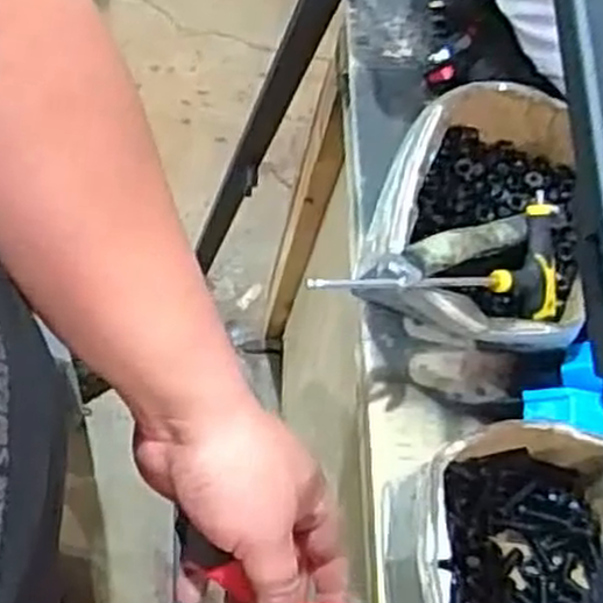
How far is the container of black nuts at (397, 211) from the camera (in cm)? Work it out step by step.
Edges: (469, 85), (469, 347)
Real size ≈ 17.5 cm
Apparent size = 347 - 85 = 262 px
Focal length ≈ 910 px
Depth = focal length × real size / apparent size = 910 × 17.5 / 262 = 60.8 cm
